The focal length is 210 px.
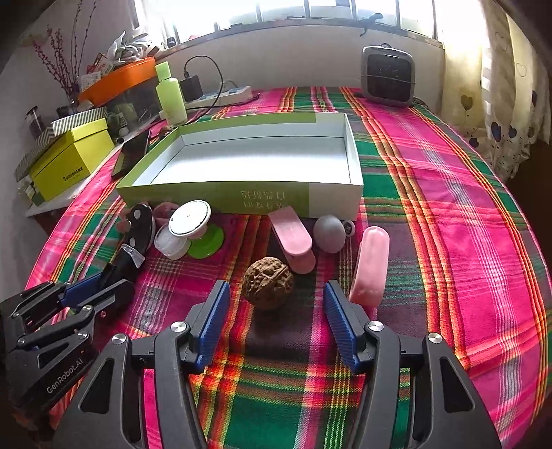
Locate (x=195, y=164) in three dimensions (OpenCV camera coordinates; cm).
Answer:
(-9.9, -8.5, 24.6)

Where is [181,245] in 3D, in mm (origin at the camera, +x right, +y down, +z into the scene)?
(-70, 10, 150)

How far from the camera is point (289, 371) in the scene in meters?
0.098

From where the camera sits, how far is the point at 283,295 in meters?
0.113

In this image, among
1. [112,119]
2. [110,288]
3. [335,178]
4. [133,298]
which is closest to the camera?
[110,288]

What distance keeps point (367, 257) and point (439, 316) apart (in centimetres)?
6.8

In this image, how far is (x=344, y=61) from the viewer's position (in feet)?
1.458

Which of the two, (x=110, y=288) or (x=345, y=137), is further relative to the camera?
(x=345, y=137)

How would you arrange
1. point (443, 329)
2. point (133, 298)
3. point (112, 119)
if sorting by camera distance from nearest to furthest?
1. point (443, 329)
2. point (133, 298)
3. point (112, 119)

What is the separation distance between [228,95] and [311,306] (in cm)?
48.2

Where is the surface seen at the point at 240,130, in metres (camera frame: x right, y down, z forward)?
(-0.046, -0.138, 0.264)

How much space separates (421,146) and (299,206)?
22.0cm

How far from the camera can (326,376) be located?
0.093 metres

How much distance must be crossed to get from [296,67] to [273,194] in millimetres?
570

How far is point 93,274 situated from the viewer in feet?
0.521

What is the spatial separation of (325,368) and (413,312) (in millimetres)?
65

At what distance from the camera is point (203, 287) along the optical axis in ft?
0.454

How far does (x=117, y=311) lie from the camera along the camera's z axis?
0.131 m

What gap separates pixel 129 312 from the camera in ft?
0.426

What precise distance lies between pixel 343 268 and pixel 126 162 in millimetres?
374

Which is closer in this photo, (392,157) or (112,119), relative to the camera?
(392,157)

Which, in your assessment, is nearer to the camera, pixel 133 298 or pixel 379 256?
pixel 379 256

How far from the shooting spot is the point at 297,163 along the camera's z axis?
215mm
